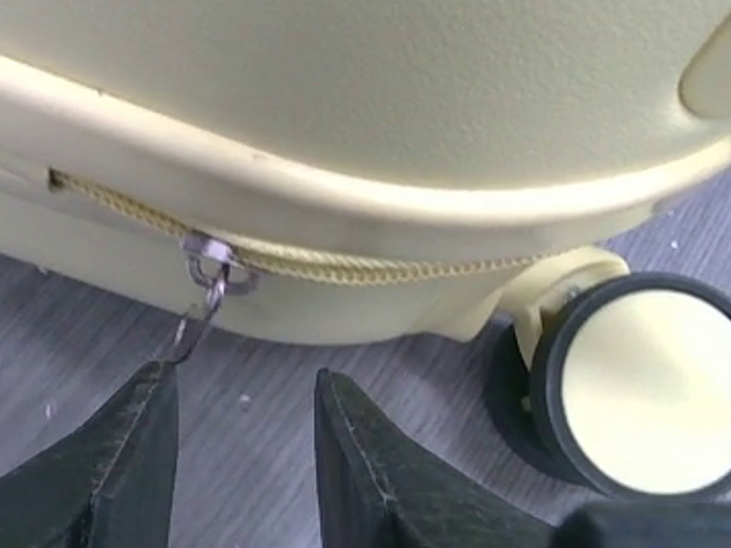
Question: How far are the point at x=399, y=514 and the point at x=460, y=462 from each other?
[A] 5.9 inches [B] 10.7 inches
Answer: A

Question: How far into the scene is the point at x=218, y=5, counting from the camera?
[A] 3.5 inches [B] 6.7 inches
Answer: A

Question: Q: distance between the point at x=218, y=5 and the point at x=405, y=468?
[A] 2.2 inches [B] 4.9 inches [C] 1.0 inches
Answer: A

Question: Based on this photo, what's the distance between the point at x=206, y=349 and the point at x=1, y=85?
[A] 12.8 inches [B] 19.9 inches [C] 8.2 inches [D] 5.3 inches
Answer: D

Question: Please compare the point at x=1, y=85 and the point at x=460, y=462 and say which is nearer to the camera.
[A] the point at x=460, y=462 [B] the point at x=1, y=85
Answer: B

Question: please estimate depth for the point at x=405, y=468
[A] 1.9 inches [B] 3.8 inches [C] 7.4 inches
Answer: B

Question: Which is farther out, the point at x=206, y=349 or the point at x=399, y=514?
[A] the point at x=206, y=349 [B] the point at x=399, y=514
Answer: A

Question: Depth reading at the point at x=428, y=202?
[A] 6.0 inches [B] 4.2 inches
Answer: B

